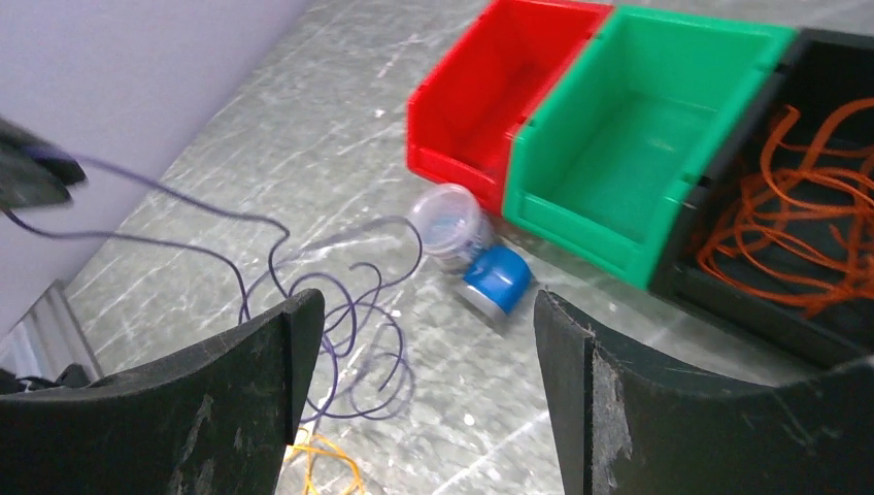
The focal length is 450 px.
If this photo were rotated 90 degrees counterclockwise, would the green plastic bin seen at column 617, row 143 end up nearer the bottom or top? top
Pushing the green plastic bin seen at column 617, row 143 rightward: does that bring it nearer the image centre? no
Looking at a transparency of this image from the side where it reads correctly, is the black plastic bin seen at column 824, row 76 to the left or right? right
